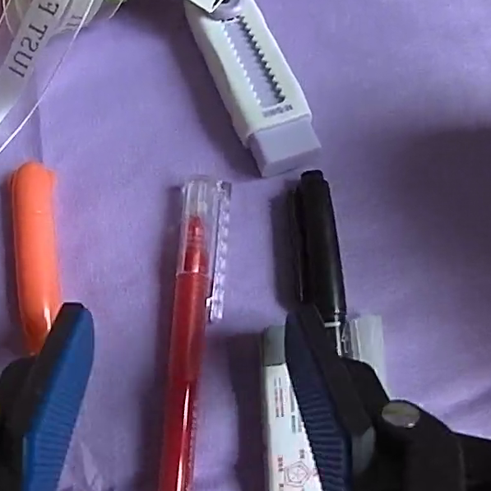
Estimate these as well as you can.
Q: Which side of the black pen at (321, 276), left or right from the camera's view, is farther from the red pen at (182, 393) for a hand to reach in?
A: Right
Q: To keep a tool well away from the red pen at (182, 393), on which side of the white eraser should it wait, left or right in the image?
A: Right
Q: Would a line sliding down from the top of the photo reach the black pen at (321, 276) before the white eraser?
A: Yes
